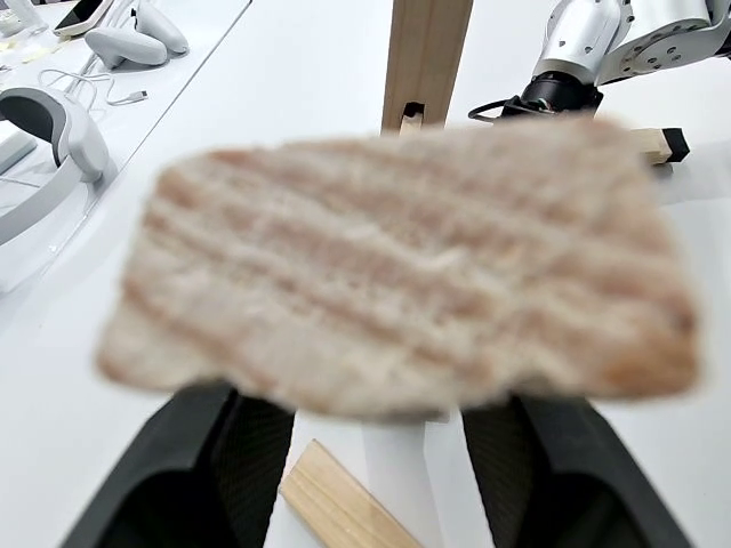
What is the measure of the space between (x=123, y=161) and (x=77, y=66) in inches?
11.55

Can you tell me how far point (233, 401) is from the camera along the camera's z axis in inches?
2.39

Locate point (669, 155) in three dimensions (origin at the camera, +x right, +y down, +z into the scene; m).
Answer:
(0.263, -0.128, 0.305)

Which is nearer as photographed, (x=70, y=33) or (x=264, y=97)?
(x=264, y=97)

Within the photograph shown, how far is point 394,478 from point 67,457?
238 mm

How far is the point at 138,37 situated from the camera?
50.5 centimetres

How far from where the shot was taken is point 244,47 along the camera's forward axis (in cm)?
49.9

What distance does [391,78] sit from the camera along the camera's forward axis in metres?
0.195

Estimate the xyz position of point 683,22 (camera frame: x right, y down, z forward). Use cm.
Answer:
(21.1, -18.9, 22.8)

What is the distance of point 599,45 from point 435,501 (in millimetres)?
333

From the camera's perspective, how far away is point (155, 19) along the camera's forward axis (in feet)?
1.664

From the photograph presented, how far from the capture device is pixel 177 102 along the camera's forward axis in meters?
0.451

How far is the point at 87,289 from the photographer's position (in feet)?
1.052

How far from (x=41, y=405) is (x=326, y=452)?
238mm

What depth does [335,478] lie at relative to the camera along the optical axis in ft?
0.688

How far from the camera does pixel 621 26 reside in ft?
0.798

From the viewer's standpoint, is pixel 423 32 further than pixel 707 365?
No

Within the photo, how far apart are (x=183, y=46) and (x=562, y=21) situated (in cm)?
52.1

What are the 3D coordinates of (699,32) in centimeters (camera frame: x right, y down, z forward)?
(23.0, -18.9, 23.5)

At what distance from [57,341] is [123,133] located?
28.2 cm

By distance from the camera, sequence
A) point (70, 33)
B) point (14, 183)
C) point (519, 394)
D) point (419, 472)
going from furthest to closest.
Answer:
point (70, 33) > point (14, 183) > point (419, 472) > point (519, 394)

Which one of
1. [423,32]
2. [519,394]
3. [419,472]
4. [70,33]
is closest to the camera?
[519,394]

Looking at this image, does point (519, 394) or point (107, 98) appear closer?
point (519, 394)
